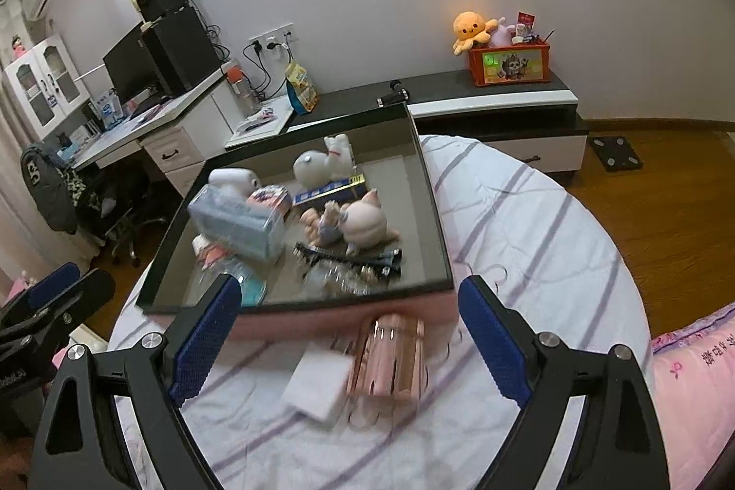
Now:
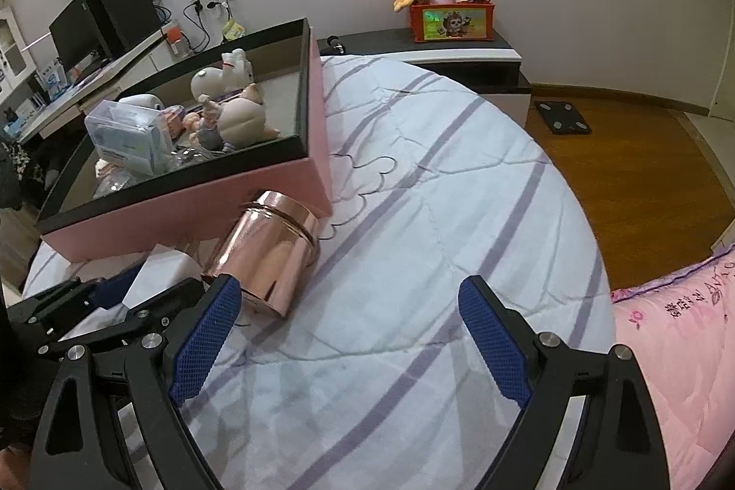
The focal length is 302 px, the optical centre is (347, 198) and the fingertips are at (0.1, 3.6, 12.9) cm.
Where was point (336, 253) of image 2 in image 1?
[464, 356]
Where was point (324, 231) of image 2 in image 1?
[453, 337]
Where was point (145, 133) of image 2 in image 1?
[259, 228]
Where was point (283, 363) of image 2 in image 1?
[423, 441]
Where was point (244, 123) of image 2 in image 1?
[371, 231]
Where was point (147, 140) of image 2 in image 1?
[262, 235]
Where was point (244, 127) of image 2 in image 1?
[370, 234]
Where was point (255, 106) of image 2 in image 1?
[378, 211]
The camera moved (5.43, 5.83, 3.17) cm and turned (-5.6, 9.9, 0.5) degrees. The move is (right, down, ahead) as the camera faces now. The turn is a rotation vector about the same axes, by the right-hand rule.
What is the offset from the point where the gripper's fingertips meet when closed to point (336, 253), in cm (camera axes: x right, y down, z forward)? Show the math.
In image 1: (464, 356)
Lens distortion: too large to triangulate
Depth by eye ≈ 16.1 cm
Right of the camera = (x − centre x) × depth ÷ focal length = (336 − 347) × 16.1 ÷ 302 = -0.6 cm
Down from the camera = (y − centre y) × depth ÷ focal length = (253 − 198) × 16.1 ÷ 302 = 2.9 cm
From the fingertips = (right, down, depth) − fingertips = (-0.6, 2.9, 16.1) − (0.1, 3.6, 12.9) = (-0.7, -0.7, 3.2) cm
Between the fingers? no
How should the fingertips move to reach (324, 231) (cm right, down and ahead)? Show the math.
In image 1: (453, 337)
Lens distortion: too large to triangulate
Depth by eye ≈ 17.2 cm
Right of the camera = (x − centre x) × depth ÷ focal length = (324 − 347) × 17.2 ÷ 302 = -1.3 cm
Down from the camera = (y − centre y) × depth ÷ focal length = (231 − 198) × 17.2 ÷ 302 = 1.9 cm
From the fingertips = (right, down, depth) − fingertips = (-1.3, 1.9, 17.2) − (0.1, 3.6, 12.9) = (-1.4, -1.7, 4.3) cm
Between the fingers? no
